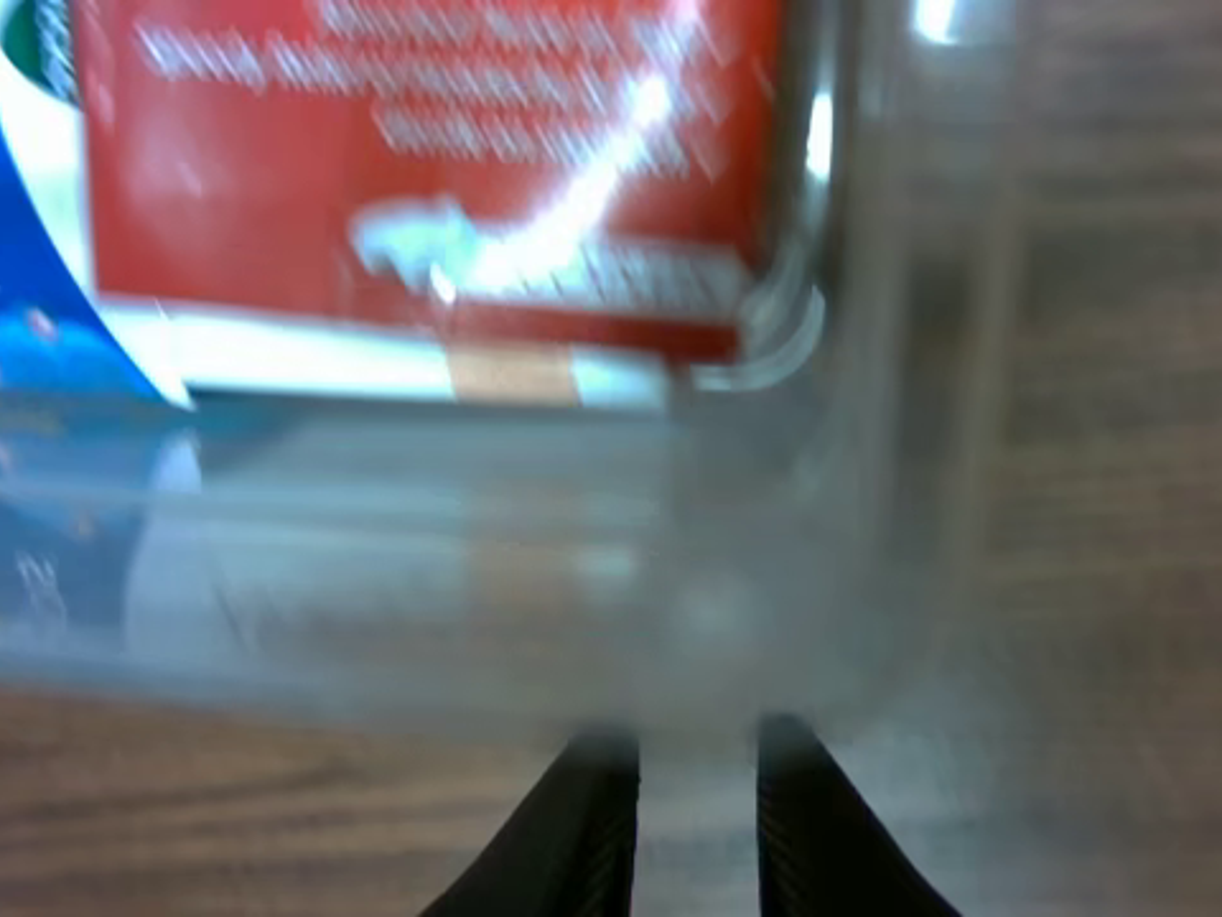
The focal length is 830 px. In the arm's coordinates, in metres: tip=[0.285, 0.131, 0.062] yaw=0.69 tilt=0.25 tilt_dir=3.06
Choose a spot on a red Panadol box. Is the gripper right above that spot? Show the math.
Red Panadol box: at (449, 166)
Spot straight below the gripper: (748, 541)
Gap right in the picture ≈ -0.041 m
Gap up in the picture ≈ 0.067 m
Picture right, in the arm's axes = (cos(yaw), sin(yaw)) = (cos(0.69), sin(0.69)) = (0.771, 0.637)
Picture up, in the arm's axes = (-sin(yaw), cos(yaw)) = (-0.637, 0.771)
Move = gap right · picture right + gap up · picture up = -0.041 · (0.771, 0.637) + 0.067 · (-0.637, 0.771) = (-0.074, 0.026) m
New position = tip + move = (0.285, 0.131) + (-0.074, 0.026) = (0.211, 0.157) m
Distance to move = √((-0.074)² + 0.026²) = 0.078 m
Lined up (within 0.02 m)? 0.078 ≥ 0.02, so no
